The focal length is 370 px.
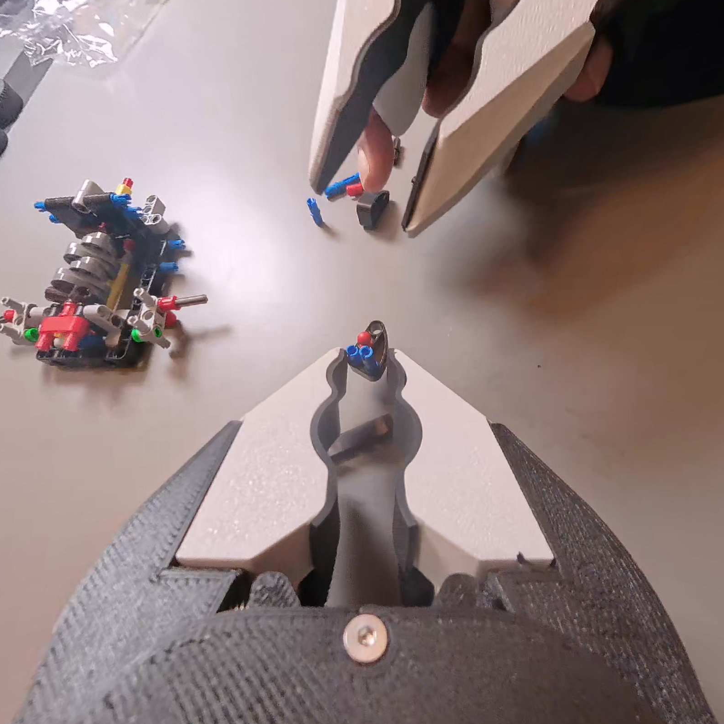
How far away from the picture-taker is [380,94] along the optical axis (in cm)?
13.9

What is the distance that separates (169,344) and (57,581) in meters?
0.117

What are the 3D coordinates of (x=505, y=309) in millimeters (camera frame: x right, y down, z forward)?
(67, -23, 171)

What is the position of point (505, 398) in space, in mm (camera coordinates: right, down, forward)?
(61, 16, 154)

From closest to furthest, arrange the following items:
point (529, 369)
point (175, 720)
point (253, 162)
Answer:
1. point (175, 720)
2. point (529, 369)
3. point (253, 162)

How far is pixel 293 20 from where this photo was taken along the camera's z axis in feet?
0.981

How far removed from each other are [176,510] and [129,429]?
0.137 meters

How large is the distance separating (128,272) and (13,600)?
0.171 m

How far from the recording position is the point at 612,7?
3.80 inches

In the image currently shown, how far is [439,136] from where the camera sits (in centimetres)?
10.3

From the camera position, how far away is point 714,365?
14.3cm

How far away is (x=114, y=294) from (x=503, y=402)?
21.3cm

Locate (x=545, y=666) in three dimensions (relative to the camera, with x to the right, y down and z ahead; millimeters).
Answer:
(24, 40, 44)

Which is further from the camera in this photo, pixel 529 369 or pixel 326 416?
pixel 529 369

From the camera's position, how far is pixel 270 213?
224 mm

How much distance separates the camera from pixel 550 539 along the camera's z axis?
0.212 feet

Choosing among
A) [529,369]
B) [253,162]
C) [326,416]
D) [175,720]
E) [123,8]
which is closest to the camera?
[175,720]

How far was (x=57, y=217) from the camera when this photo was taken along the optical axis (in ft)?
0.672

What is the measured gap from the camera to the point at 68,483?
177 mm

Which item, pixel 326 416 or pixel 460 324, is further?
pixel 460 324

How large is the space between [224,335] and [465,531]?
0.164 metres

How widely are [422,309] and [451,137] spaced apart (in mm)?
84
